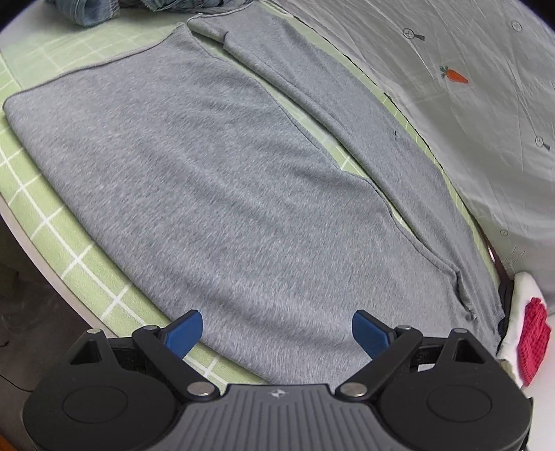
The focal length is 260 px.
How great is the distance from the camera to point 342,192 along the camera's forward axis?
26.0 cm

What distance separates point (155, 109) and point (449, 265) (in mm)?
459

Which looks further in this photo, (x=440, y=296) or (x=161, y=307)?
(x=440, y=296)

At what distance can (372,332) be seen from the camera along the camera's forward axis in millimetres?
109

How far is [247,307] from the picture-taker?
0.565 ft

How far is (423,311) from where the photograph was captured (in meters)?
0.298

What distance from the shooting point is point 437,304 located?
1.063ft

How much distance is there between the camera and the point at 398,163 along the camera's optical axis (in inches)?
15.14

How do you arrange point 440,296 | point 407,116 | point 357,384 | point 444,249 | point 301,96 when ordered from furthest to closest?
point 407,116, point 444,249, point 440,296, point 301,96, point 357,384

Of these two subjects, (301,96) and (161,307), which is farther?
(301,96)

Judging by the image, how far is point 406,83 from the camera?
47.4 centimetres

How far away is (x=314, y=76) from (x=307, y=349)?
38.3 cm

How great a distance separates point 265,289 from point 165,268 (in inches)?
2.93

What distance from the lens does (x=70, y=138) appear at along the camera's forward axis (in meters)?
0.134

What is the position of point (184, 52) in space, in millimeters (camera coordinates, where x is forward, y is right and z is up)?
(214, -104, 227)

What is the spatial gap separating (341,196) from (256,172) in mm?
96

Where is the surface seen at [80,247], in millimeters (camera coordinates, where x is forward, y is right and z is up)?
(133, -127, 4)

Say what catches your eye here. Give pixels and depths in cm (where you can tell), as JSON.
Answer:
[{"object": "grey printed sheet", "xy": [468, 86], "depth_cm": 38.7}, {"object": "green grid mat", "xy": [52, 222]}]
